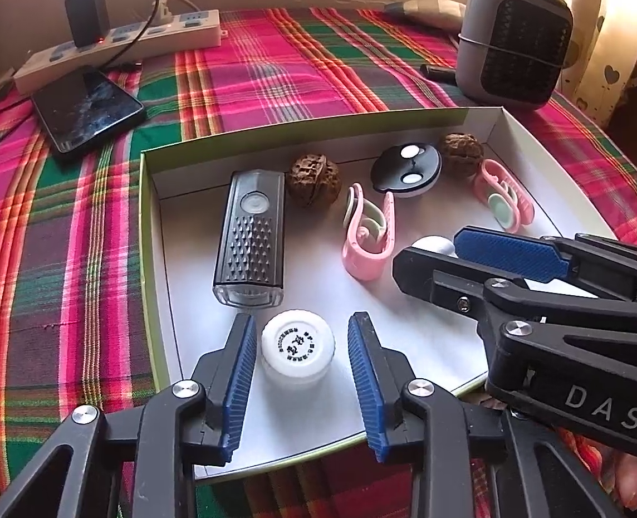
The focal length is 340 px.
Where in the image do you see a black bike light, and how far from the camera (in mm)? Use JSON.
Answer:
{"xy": [251, 236], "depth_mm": 140}

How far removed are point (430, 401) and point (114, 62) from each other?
0.394 m

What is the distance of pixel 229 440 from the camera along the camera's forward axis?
0.232 feet

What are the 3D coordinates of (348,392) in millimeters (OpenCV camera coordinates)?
(12, 54, 131)

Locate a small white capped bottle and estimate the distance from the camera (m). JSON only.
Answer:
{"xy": [298, 350], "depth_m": 0.119}

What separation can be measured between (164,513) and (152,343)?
6.4 centimetres

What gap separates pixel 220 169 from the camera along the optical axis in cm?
17.3

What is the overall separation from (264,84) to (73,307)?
0.725ft

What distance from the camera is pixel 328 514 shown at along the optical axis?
10.4 centimetres

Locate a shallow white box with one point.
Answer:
[153, 247]

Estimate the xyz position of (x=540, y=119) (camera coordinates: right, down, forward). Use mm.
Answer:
(243, -145, 292)

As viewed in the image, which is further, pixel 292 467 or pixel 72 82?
pixel 72 82

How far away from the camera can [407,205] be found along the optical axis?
19.1 cm

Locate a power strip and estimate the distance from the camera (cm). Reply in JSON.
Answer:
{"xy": [118, 40], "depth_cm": 26.5}

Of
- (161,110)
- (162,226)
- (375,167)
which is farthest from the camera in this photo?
(161,110)

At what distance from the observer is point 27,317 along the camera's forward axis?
0.127 meters

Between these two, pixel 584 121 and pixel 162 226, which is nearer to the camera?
pixel 162 226

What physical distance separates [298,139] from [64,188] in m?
0.157

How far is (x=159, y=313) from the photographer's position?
12.0 centimetres

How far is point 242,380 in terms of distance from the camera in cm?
9.2

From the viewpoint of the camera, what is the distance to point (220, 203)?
17.8 centimetres

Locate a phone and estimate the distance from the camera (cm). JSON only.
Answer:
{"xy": [89, 111], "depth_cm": 21.1}

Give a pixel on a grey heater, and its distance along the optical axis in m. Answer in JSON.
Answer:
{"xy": [513, 35], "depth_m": 0.218}
